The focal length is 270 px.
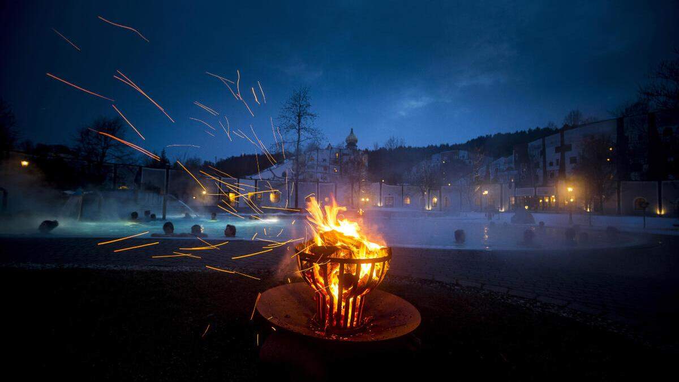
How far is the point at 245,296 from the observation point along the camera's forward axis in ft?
14.5

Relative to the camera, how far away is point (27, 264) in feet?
20.4

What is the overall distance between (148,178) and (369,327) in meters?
25.1

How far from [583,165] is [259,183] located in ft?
124

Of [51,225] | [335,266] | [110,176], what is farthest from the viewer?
[110,176]

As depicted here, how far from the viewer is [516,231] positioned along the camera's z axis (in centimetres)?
1659

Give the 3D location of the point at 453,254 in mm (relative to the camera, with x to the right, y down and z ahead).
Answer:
(3650, 2029, 8727)

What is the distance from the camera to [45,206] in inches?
675

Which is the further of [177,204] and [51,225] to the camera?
[177,204]

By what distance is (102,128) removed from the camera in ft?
114

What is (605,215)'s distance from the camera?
27594 millimetres

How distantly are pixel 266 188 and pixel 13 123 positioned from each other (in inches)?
924

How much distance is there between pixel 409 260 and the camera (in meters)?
7.63

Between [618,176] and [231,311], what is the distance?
42.0 m

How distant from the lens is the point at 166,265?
6465mm

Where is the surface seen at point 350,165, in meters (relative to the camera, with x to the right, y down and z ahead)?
(1.72, -3.96, 42.38)

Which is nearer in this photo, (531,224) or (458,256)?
(458,256)

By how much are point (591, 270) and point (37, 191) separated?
27866 millimetres

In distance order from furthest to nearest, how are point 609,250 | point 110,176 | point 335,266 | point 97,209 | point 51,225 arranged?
point 110,176, point 97,209, point 51,225, point 609,250, point 335,266

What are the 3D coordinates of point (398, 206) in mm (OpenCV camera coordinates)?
(10112, 2638, 47062)

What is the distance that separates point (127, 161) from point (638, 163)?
5771 cm

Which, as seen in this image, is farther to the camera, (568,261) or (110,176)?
(110,176)

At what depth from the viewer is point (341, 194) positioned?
4069cm
